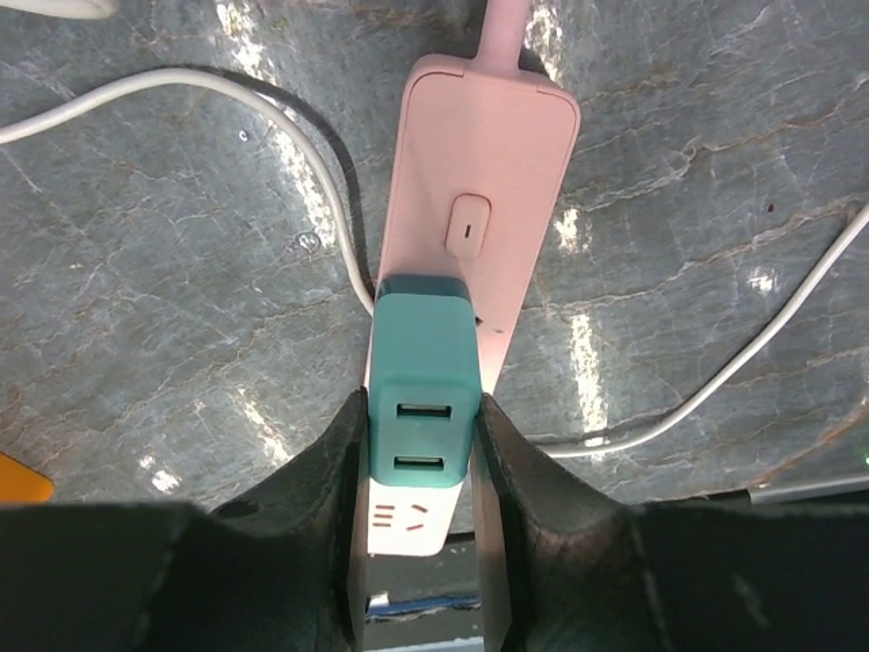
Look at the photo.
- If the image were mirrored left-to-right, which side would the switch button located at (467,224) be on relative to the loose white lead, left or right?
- Left.
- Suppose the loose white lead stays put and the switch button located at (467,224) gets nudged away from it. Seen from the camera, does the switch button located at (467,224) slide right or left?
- Right.
